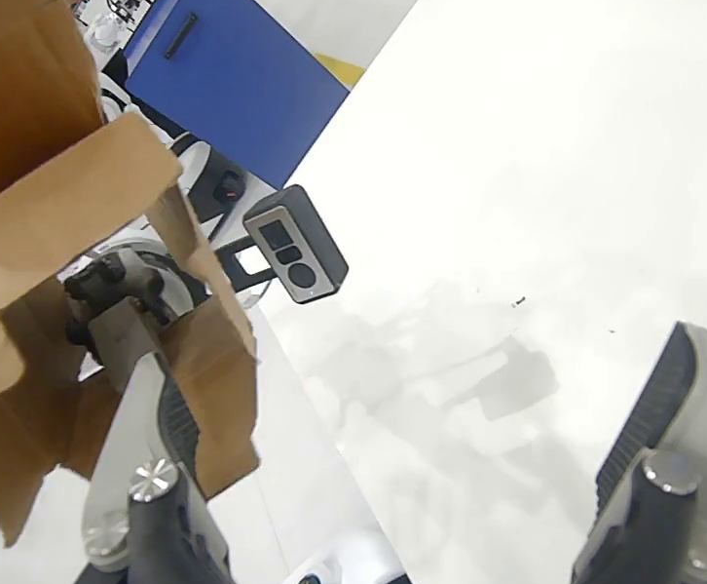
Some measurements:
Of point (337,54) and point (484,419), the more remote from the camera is point (337,54).
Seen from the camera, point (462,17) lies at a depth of 59.8 centimeters.
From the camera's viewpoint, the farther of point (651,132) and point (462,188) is point (462,188).
